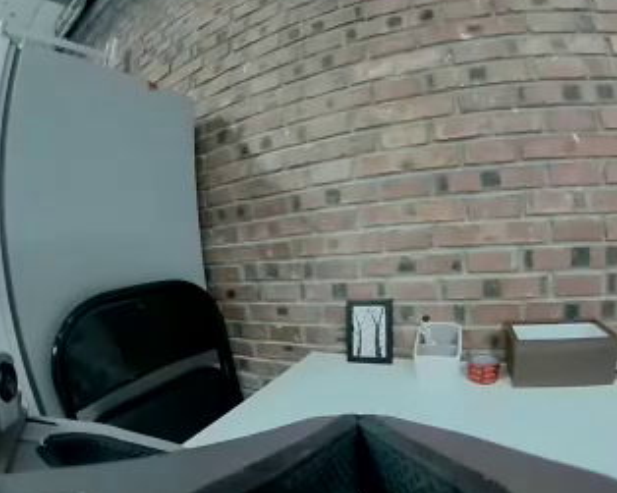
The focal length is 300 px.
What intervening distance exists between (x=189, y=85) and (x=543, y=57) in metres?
1.040

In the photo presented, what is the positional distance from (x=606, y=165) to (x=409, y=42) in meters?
0.514

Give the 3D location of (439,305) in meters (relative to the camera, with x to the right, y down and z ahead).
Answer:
(0.288, 0.129, 0.602)

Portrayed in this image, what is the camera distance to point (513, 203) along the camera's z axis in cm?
51.3

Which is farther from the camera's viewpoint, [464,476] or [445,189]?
[445,189]

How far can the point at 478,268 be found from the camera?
556 millimetres

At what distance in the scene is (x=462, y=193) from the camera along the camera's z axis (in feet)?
1.857

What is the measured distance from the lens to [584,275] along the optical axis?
1.443ft

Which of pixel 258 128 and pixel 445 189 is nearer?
pixel 445 189

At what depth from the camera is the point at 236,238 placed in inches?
34.65

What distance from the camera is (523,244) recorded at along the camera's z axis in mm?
506

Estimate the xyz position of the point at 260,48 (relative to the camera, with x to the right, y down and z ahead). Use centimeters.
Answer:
(-15.8, -58.6, 81.2)

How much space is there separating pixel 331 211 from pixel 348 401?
43.7cm

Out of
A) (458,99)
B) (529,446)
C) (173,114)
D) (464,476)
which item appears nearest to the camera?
(464,476)

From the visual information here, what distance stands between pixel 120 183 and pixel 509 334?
90.2 centimetres

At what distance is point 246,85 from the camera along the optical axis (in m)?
0.839

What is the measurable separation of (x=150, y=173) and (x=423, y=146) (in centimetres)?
65.6

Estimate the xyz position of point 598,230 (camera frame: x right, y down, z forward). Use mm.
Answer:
(573, -47, 423)

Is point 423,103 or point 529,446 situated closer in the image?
point 529,446

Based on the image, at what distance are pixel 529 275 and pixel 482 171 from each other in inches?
9.54

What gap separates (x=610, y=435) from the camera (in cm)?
22.6

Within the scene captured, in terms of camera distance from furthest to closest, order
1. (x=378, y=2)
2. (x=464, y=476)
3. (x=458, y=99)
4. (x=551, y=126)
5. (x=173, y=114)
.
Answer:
(x=173, y=114) → (x=378, y=2) → (x=458, y=99) → (x=551, y=126) → (x=464, y=476)

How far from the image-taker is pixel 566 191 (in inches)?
17.90
